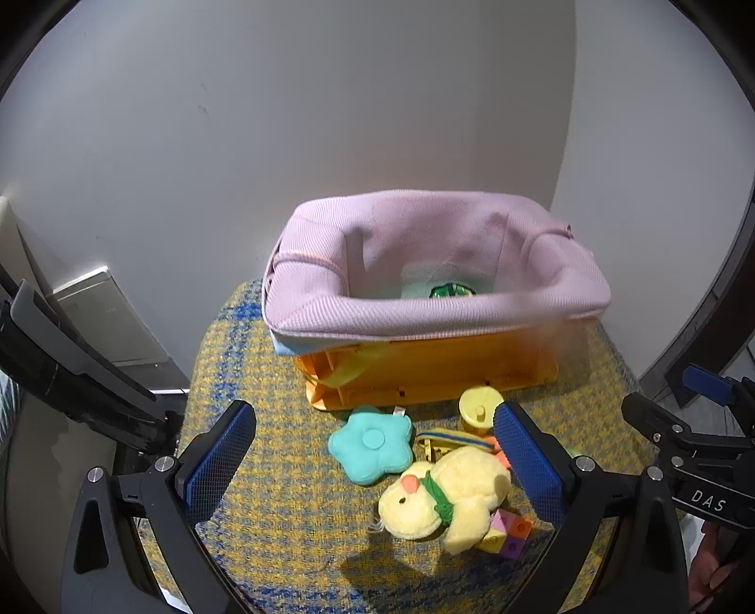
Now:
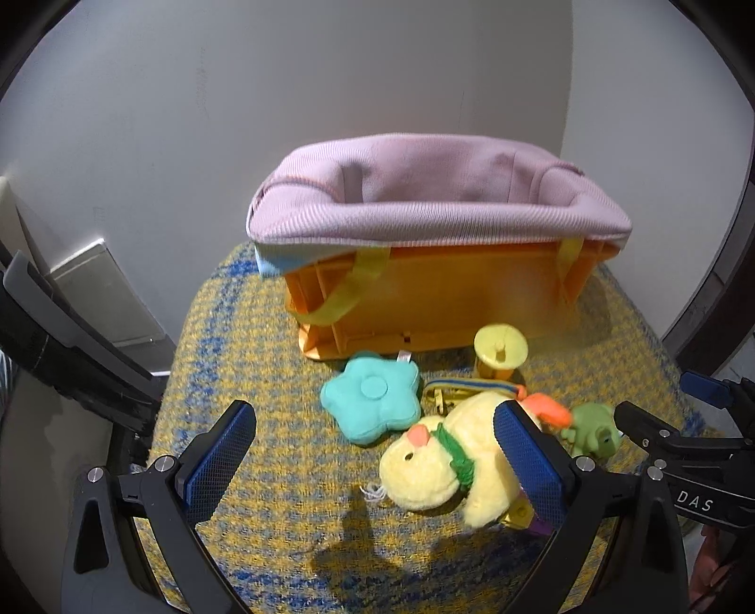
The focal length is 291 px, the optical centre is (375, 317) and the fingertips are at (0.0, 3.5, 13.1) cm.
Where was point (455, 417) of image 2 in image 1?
[440, 468]
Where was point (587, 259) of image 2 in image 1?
[567, 329]
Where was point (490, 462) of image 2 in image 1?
[466, 506]
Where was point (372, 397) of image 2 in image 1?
[372, 447]
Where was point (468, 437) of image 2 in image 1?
[450, 487]
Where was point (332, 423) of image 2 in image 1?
[338, 466]
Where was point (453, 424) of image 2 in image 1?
[438, 475]
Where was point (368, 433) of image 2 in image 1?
[368, 477]
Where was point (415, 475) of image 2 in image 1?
[407, 516]
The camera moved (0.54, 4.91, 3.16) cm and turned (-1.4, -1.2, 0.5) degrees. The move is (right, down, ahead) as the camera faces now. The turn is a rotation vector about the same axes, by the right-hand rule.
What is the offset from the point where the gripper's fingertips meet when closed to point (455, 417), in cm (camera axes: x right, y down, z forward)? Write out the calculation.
Same point in image 1: (440, 468)
Lens distortion: too large to triangulate
Estimated depth ≈ 16.7 cm
Right of the camera ≈ 4.9 cm
Down from the camera ≈ 6.1 cm
Offset = (right, down, depth) - fingertips = (4.9, 6.1, 16.7) - (0.0, 3.5, 13.1) = (4.9, 2.6, 3.6) cm
Between the fingers? no
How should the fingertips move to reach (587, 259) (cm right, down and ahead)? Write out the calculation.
Same point in image 1: (567, 329)
Lens distortion: too large to triangulate
Estimated depth ≈ 17.4 cm
Right of the camera ≈ 16.0 cm
Down from the camera ≈ -4.4 cm
Offset = (right, down, depth) - fingertips = (16.0, -4.4, 17.4) - (0.0, 3.5, 13.1) = (16.0, -7.9, 4.3) cm
Between the fingers? no
